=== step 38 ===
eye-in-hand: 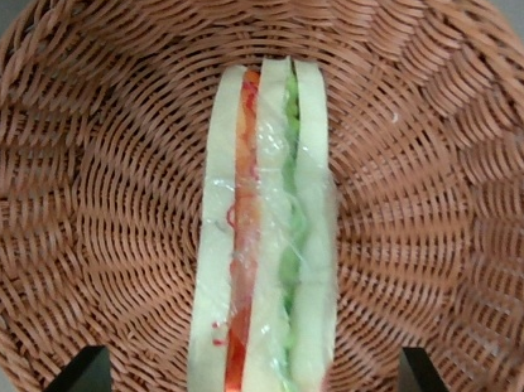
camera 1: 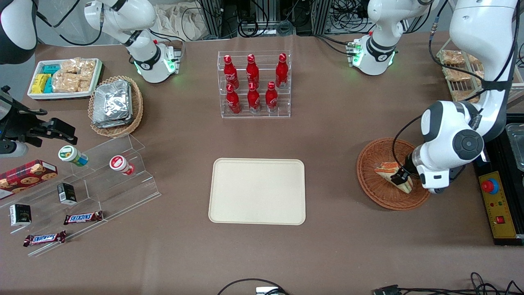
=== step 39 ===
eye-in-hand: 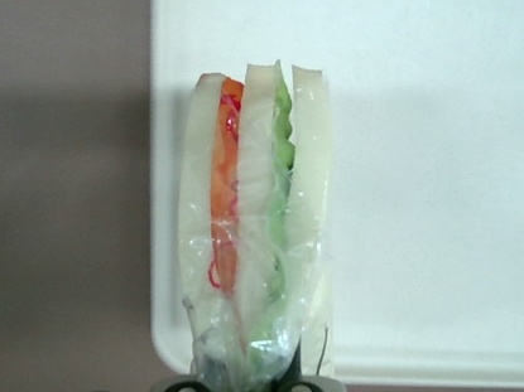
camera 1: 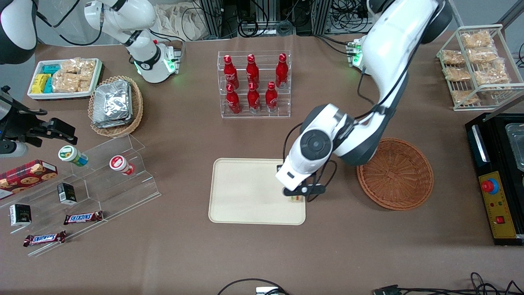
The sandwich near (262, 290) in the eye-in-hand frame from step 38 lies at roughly 16.9cm from the camera.
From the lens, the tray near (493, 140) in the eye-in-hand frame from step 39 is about 28.4cm away.
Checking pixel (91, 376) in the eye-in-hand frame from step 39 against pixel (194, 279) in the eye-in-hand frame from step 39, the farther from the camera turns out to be pixel (91, 376) in the eye-in-hand frame from step 39.
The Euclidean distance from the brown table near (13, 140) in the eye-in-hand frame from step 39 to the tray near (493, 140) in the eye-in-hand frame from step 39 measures 27.9cm.
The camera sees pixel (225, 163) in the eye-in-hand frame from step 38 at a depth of 20.1cm.
